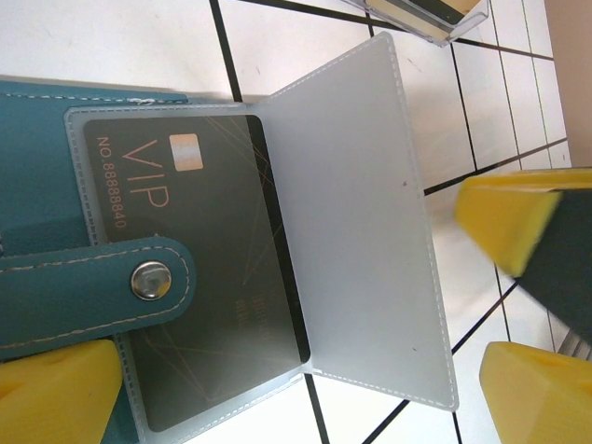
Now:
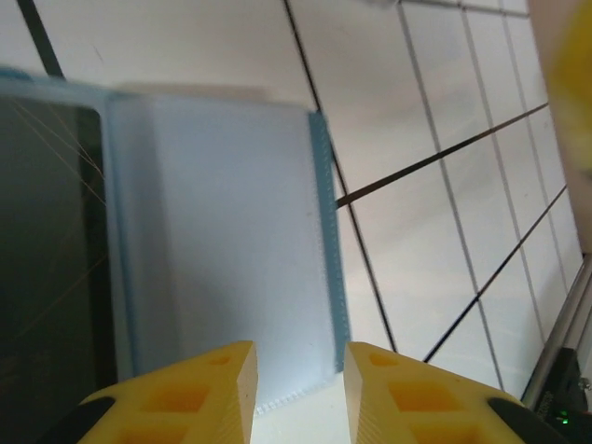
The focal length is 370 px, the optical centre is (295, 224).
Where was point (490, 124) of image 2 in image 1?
[518, 150]
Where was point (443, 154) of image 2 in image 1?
[477, 173]
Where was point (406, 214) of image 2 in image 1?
[450, 218]
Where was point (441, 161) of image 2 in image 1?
[477, 178]
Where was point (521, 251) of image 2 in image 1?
hidden
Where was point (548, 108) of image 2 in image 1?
[566, 143]
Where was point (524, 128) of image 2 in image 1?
[546, 157]
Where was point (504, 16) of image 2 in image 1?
[533, 57]
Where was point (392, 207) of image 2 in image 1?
[439, 211]
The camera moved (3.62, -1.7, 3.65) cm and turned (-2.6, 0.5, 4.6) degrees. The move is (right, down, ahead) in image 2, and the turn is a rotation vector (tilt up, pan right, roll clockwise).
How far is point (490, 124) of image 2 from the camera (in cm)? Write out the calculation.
Same point in image 1: (518, 150)
Lens distortion: small
With the camera's turn undone = (518, 150) rotated by (2.6, -0.5, -4.6) degrees = (509, 115)
Disparity in x = 509 − 490 = 19 px
Pixels from centre = 509 − 295 = 214 px
Depth = (focal length × move right − pixels from centre × move ahead) ÷ disparity = (370 × 3.62 − 214 × 3.65) ÷ 19 = (1339.4 − 781.1) ÷ 19 = 558.3 ÷ 19 = 29.4 cm
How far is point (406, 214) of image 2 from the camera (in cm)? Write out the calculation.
Same point in image 1: (450, 218)
Lens distortion: small
With the camera's turn undone = (450, 218) rotated by (2.6, -0.5, -4.6) degrees = (445, 189)
Disparity in x = 445 − 406 = 39 px
Pixels from centre = 445 − 295 = 150 px
Depth = (focal length × move right − pixels from centre × move ahead) ÷ disparity = (370 × 3.62 − 150 × 3.65) ÷ 39 = (1339.4 − 547.5) ÷ 39 = 791.9 ÷ 39 = 20.3 cm
